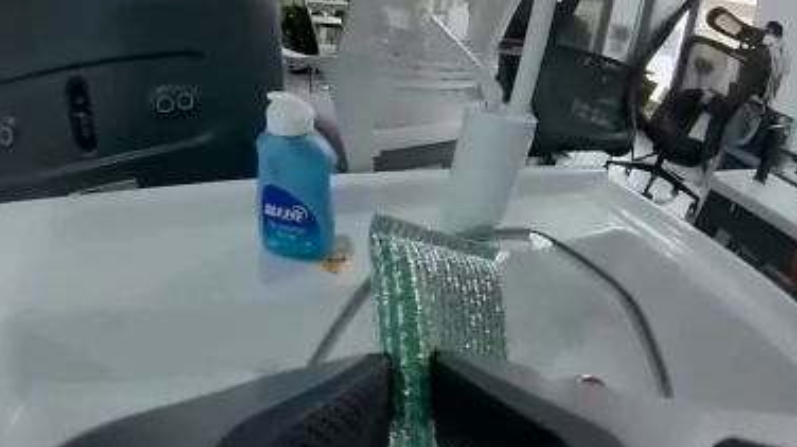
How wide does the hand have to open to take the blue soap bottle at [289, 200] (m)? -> around 0.049m
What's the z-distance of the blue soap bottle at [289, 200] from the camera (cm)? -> around 19.7cm
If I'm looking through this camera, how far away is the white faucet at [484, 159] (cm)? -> around 22.7cm
